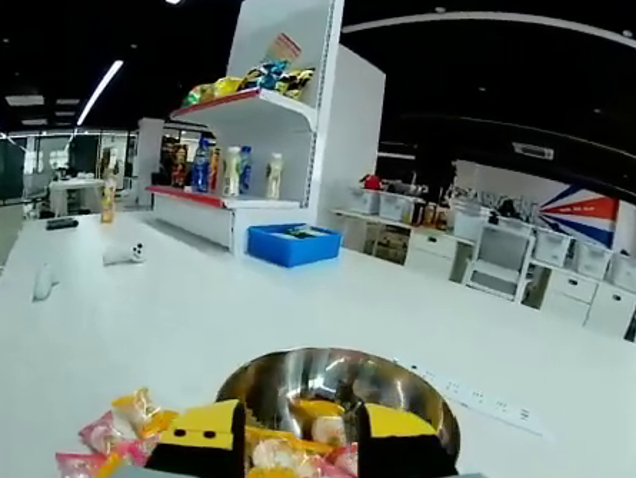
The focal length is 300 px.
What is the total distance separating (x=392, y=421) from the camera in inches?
3.45

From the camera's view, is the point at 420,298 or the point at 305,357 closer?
the point at 305,357

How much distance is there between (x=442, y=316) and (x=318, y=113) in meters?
0.85

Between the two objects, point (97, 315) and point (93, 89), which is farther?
point (93, 89)

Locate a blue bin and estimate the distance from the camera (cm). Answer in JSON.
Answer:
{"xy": [296, 246], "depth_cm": 87.6}

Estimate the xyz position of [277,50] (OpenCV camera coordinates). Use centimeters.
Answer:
(-17.7, -87.8, 119.7)

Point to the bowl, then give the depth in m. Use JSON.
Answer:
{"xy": [410, 397], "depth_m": 0.246}

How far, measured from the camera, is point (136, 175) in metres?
6.06

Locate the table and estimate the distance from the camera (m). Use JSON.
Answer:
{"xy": [179, 309], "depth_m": 0.517}

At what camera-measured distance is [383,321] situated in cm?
59.2

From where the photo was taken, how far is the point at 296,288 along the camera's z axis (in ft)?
2.37

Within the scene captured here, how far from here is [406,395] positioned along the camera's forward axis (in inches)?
9.81

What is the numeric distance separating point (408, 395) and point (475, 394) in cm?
20.7

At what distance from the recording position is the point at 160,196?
4.159ft

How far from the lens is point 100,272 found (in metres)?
0.61

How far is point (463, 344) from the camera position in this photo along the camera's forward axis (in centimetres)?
52.0

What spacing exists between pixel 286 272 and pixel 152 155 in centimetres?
703.6

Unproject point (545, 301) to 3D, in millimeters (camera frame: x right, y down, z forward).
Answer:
(1641, 410, 1683)

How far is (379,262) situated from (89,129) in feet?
23.67

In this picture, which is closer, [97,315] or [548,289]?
[97,315]
